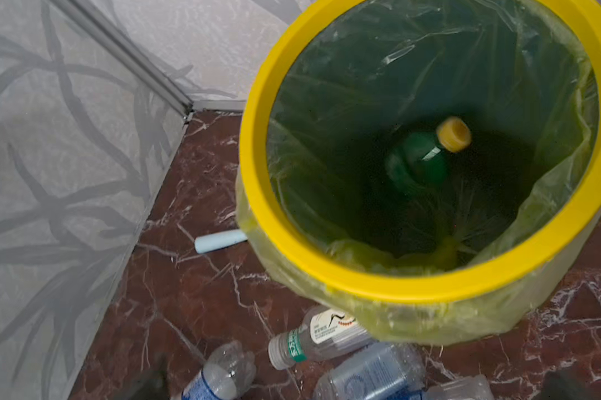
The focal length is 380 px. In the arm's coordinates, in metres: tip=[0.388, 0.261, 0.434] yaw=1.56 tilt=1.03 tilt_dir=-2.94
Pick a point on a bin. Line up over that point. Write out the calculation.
Bin: at (406, 284)
Going straight down, the gripper lands at: (459, 399)
Offset right in the picture ≈ -0.004 m
Offset up in the picture ≈ 0.053 m
Picture right, in the arm's axes = (cos(yaw), sin(yaw)) = (cos(1.56), sin(1.56)) = (0.011, 1.000)
Picture up, in the arm's axes = (-sin(yaw), cos(yaw)) = (-1.000, 0.011)
Move = offset right × picture right + offset up × picture up = -0.004 × (0.011, 1.000) + 0.053 × (-1.000, 0.011) = (-0.053, -0.003) m
Target = tip + move = (0.388, 0.261) + (-0.053, -0.003) = (0.335, 0.258) m
Length of the move = √((-0.053)² + (-0.003)²) = 0.053 m
Lined up before moving (within 0.02 m)? 0.053 ≥ 0.02, so no
